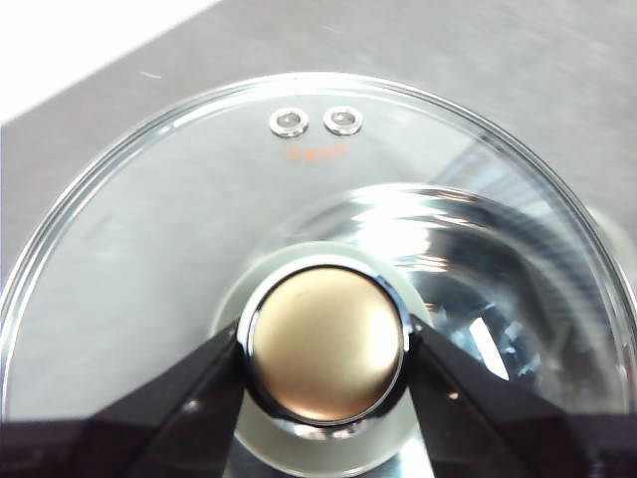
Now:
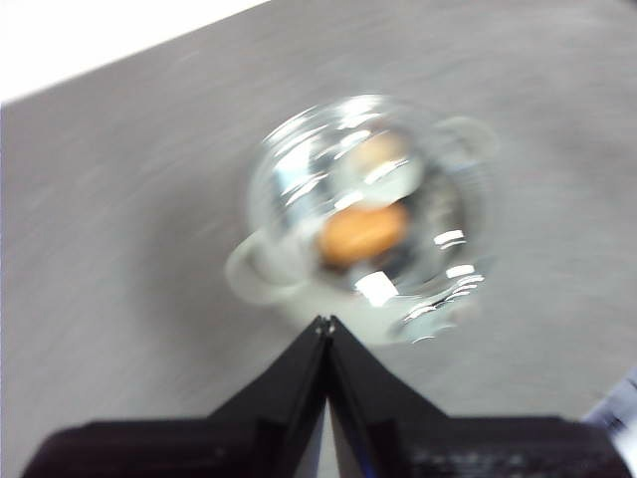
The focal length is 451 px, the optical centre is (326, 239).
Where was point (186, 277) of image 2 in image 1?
hidden
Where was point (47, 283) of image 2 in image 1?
out of view
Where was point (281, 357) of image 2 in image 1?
on the gripper
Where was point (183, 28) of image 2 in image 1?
[144, 37]
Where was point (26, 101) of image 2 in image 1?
out of view
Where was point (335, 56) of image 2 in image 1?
[351, 61]
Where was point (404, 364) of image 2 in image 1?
out of view
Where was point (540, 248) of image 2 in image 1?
out of view
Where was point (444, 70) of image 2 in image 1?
[510, 70]
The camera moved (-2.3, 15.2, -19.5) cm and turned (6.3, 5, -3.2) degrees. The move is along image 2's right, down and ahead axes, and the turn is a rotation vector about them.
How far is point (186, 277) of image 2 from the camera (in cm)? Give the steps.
Same point in image 1: hidden, so can't triangulate
Depth by eye ~ 54.6 cm
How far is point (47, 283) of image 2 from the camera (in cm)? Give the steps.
Same point in image 1: out of view, so can't triangulate
Depth by eye ~ 54.1 cm
